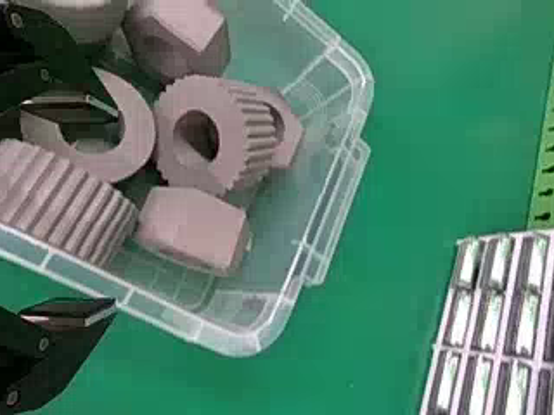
Question: Is point (393, 85) out past 10 inches from the camera? (yes/no)
Answer: yes

Question: What distance separates point (496, 313) from the camera, in inches?
Answer: The depth is 17.8 inches.

Question: How far does the camera sit from point (416, 199), in inches?
Answer: Looks like 21.3 inches.

Question: How much distance separates the camera from point (213, 44), in inches?
Answer: About 13.1 inches.

Question: Please tell me whether point (148, 282) or point (407, 393) is farther from the camera.
Answer: It would be point (407, 393).

Question: distance camera point (293, 339)
Answer in inches.
Answer: I'd estimate 16.3 inches.

